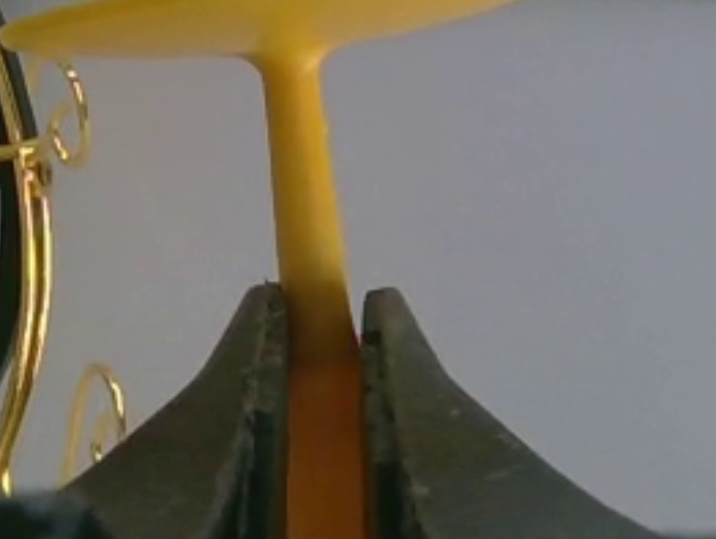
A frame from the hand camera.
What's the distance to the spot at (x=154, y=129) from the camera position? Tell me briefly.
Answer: It's roughly 0.962 metres from the lens.
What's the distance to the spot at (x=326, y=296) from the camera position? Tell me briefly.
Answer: It's roughly 0.137 metres from the lens.
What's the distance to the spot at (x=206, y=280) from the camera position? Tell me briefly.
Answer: It's roughly 0.940 metres from the lens.
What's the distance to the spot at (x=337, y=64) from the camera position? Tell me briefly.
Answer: It's roughly 0.969 metres from the lens.
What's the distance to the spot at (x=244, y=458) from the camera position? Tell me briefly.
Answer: It's roughly 0.089 metres from the lens.
